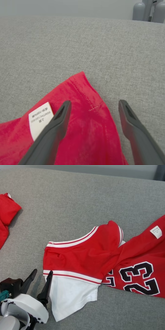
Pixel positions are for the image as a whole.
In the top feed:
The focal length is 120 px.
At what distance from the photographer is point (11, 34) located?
262 mm

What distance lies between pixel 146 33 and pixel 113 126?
0.145m

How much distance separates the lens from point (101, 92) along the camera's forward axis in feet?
0.444

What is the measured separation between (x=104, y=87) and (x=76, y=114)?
1.81 inches

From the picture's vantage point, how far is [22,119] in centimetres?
13.1

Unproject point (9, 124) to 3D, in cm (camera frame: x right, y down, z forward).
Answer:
(-8.1, 4.7, 13.4)

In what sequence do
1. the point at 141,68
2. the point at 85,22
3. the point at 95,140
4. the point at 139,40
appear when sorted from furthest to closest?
the point at 85,22 → the point at 139,40 → the point at 141,68 → the point at 95,140

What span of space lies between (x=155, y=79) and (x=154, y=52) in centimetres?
4.3

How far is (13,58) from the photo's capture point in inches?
8.39

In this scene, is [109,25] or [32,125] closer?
[32,125]

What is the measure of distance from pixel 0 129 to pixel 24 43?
0.157m

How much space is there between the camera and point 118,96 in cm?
12.8

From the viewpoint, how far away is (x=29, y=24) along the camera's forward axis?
267 mm

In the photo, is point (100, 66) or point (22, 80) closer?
point (100, 66)

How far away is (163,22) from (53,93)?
48.0 centimetres

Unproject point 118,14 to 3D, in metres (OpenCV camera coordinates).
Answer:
(0.136, -0.259, 0.459)

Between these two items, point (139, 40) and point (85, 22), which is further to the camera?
point (85, 22)

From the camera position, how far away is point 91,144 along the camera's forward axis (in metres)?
0.107

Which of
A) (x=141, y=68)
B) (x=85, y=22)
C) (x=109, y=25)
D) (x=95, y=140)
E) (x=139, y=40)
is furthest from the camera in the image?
(x=85, y=22)

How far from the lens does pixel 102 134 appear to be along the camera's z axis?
10.8 cm

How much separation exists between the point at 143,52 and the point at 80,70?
0.087m

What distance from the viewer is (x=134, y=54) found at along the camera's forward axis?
0.153m

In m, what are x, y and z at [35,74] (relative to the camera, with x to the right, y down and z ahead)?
(-0.069, -0.012, 0.180)
